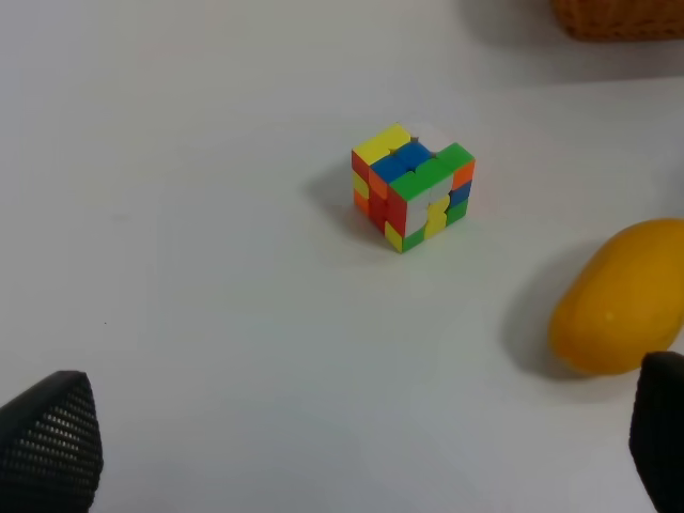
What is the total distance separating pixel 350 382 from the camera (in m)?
0.307

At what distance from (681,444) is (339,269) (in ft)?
0.823

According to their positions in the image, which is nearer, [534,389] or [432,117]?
[534,389]

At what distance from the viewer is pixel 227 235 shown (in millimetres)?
364

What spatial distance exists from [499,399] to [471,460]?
0.107ft

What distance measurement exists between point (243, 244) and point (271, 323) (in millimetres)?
55

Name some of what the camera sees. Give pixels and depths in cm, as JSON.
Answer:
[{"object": "cube", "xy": [414, 184], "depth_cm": 31.1}, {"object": "mango", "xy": [626, 310], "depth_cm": 26.6}]

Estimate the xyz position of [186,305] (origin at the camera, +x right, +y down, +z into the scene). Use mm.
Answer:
(-80, 23, 339)

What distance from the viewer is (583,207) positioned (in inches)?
14.42

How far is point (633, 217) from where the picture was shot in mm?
361

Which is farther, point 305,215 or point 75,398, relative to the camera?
point 305,215

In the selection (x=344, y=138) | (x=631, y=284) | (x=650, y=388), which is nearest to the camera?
(x=650, y=388)

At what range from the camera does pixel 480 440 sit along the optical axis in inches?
11.32

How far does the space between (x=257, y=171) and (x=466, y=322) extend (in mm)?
159

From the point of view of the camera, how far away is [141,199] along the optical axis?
0.384 m

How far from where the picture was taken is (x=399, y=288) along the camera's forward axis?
0.337 m

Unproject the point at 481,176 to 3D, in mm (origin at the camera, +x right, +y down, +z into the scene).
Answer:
(84, -50, 381)

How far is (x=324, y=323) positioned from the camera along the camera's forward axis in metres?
0.326
